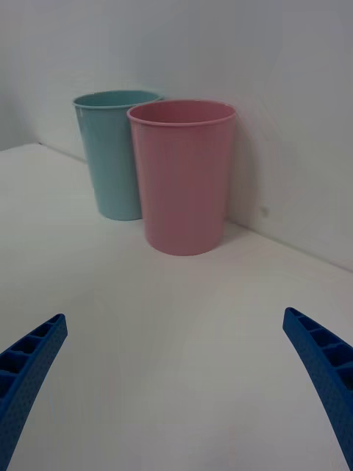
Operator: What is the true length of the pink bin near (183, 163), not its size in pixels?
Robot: 0.266 metres.
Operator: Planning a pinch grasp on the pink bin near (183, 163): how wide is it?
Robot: Just about 0.143 metres.
